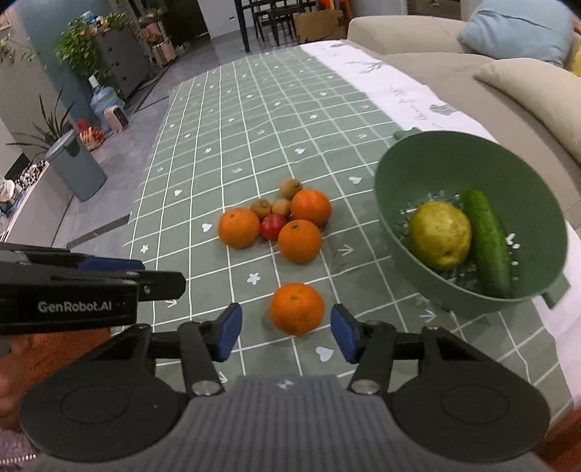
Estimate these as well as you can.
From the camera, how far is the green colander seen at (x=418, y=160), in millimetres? Around 254mm
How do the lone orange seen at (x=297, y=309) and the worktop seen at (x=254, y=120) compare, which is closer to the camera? The lone orange
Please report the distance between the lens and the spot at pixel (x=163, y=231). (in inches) Around 13.9in
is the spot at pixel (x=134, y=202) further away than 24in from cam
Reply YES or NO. NO
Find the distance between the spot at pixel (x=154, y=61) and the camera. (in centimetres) Around 316.6cm
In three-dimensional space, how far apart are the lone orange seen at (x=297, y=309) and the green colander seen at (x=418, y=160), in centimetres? Around 19.6cm
